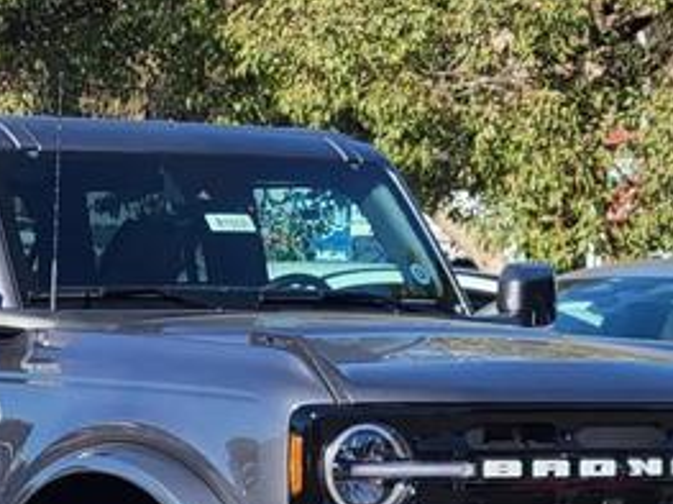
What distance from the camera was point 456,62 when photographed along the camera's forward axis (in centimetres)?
2324

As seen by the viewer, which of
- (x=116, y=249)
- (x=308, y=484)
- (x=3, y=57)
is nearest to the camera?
(x=308, y=484)

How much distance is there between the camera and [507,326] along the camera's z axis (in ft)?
28.4

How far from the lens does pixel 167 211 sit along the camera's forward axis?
8.69 m

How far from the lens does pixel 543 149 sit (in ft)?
74.5

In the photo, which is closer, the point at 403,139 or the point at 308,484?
the point at 308,484

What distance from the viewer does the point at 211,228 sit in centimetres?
873

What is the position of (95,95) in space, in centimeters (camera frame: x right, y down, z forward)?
(-239, -156, 2953)

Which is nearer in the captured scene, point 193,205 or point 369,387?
point 369,387

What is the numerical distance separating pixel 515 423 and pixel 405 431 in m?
0.30

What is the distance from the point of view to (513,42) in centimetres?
2256

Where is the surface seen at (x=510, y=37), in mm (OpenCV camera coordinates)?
(1316, -1628, 22687)

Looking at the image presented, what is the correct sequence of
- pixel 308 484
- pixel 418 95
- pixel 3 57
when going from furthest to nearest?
pixel 3 57 > pixel 418 95 > pixel 308 484

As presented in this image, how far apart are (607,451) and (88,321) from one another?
5.11 ft

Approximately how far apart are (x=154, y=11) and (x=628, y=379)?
21.3 m

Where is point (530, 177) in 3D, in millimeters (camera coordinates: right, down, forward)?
(1474, -562, 22696)

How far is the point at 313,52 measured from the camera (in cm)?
2352

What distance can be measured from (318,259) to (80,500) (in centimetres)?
142

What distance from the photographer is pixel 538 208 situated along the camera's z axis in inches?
900

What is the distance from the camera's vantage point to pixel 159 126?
8.98m

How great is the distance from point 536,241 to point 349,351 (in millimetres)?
15500

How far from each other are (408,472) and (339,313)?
157 cm
